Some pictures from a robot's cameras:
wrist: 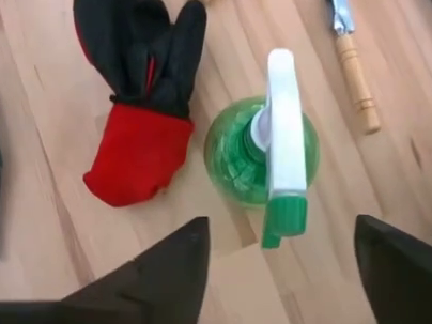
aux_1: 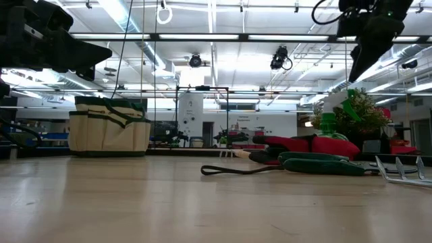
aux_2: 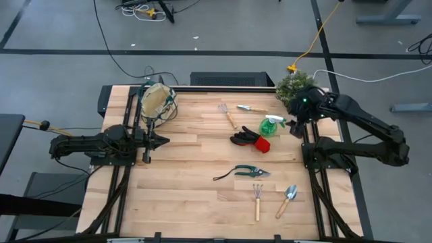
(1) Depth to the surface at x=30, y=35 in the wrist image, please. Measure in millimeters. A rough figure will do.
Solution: 325 millimeters
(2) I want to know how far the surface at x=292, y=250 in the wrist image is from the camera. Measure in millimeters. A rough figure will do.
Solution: 289 millimeters
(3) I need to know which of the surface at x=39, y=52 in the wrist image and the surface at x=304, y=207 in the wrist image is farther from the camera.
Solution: The surface at x=39, y=52 in the wrist image
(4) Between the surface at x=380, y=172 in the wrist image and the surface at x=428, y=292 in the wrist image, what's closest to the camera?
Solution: The surface at x=428, y=292 in the wrist image
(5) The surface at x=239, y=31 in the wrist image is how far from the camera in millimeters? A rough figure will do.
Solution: 322 millimeters
